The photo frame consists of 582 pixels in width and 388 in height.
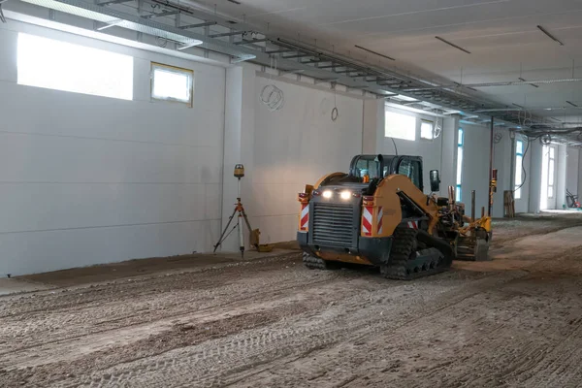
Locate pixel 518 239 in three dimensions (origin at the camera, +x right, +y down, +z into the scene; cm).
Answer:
(607, 120, 1596)

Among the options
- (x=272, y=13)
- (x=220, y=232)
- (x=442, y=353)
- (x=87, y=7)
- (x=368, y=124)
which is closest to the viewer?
(x=442, y=353)

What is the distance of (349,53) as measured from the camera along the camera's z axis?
1321 centimetres

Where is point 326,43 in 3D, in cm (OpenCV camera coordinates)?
(72, -308, 1220)

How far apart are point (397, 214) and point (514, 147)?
19.2 meters

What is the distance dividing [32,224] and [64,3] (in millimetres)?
3220

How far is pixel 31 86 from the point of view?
874cm

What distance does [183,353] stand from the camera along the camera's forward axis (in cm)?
523

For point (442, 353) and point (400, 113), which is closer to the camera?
point (442, 353)

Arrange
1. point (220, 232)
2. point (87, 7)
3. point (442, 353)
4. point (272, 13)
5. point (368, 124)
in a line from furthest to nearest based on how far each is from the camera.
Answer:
1. point (368, 124)
2. point (220, 232)
3. point (272, 13)
4. point (87, 7)
5. point (442, 353)

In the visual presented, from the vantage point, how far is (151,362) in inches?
196

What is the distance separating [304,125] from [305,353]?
370 inches

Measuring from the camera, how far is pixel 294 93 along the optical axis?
13.8 metres

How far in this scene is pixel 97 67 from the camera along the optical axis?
9695 millimetres

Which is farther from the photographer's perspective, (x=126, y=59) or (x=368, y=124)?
(x=368, y=124)

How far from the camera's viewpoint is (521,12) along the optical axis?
31.1ft

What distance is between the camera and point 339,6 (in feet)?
31.2

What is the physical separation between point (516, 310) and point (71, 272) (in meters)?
6.34

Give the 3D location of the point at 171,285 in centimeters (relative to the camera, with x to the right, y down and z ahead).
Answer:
(-165, 126, 823)

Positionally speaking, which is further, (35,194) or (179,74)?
(179,74)

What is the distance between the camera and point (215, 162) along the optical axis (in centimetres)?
1198

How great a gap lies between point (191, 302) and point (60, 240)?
307cm

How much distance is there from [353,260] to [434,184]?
225 cm
